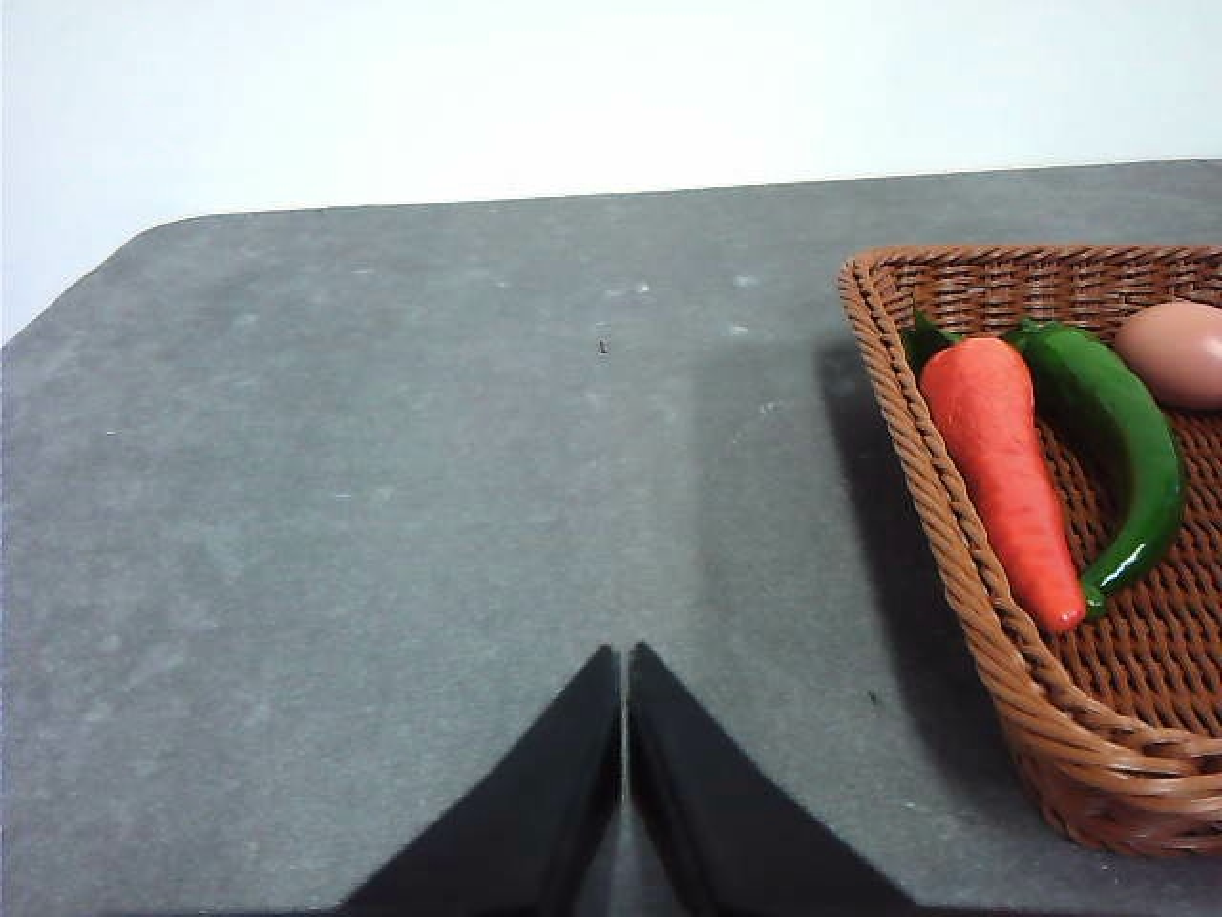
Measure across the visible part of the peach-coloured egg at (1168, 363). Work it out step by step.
Real size ≈ 4.7 cm
Opposite edges: (1168, 300), (1168, 405)
Apparent size = 405 - 300 = 105 px
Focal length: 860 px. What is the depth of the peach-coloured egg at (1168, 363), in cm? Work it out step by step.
Distance = focal length · real size / apparent size = 860 · 4.7 / 105 = 38.5 cm
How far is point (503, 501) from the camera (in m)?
0.36
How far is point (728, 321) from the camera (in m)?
0.50
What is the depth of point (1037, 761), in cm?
20.6
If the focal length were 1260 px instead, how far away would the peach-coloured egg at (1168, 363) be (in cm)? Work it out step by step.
Distance = focal length · real size / apparent size = 1260 · 4.7 / 105 = 56.4 cm
